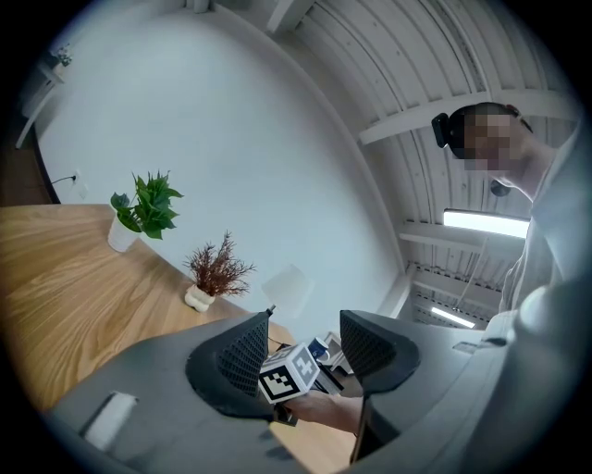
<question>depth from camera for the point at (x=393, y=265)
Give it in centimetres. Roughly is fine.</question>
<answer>216 centimetres</answer>
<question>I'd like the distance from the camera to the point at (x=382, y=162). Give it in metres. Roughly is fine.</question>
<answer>1.59 metres</answer>
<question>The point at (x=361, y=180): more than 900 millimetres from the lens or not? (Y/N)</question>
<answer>Y</answer>
